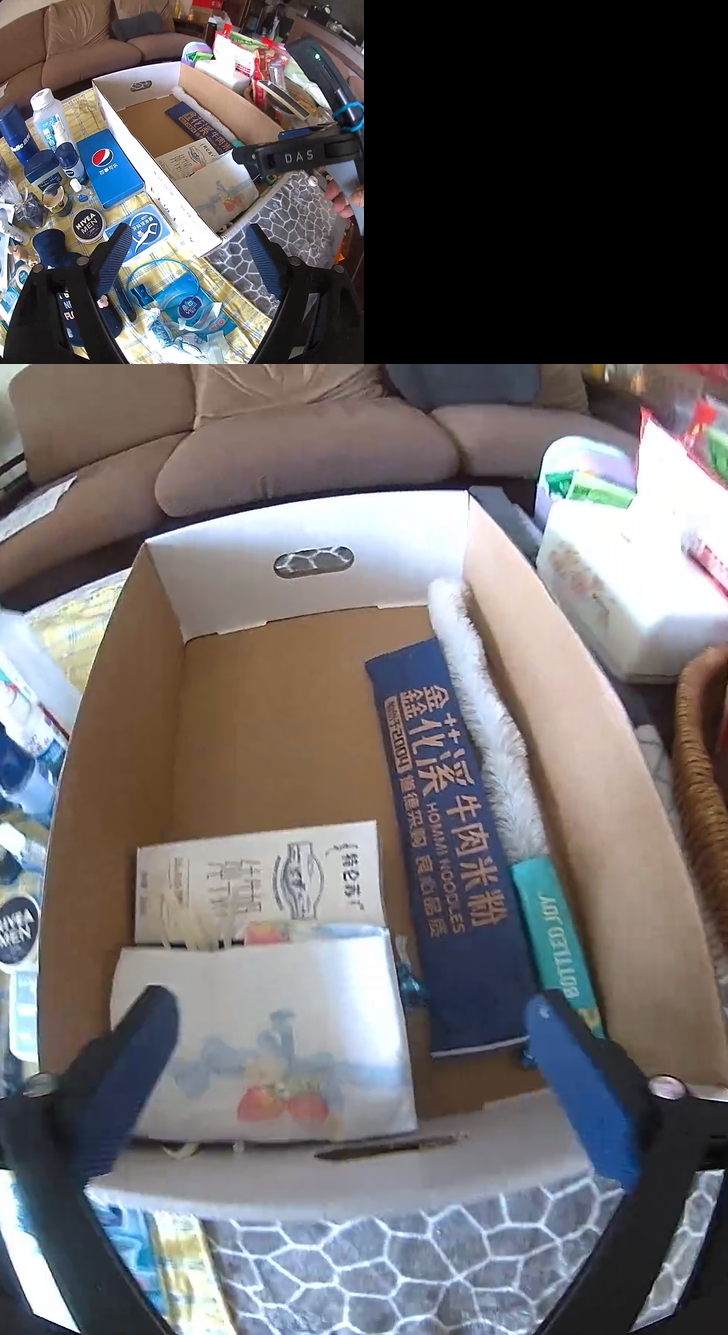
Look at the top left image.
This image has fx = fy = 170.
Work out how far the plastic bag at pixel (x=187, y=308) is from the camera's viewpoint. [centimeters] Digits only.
20

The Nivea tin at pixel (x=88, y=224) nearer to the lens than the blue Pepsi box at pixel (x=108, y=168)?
Yes

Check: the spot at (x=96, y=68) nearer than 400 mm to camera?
No

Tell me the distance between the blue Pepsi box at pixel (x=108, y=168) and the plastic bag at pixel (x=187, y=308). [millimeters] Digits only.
255

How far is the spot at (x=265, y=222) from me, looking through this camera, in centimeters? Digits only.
29

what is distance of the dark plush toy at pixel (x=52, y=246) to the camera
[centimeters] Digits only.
19

